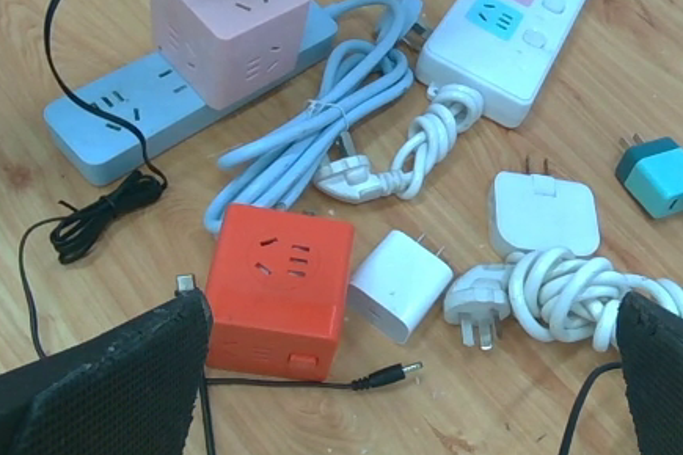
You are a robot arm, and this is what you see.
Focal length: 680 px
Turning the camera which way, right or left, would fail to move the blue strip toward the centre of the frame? right
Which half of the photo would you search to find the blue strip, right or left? left
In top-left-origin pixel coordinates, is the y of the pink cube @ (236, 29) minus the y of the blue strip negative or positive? negative
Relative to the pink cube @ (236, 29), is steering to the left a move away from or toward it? toward
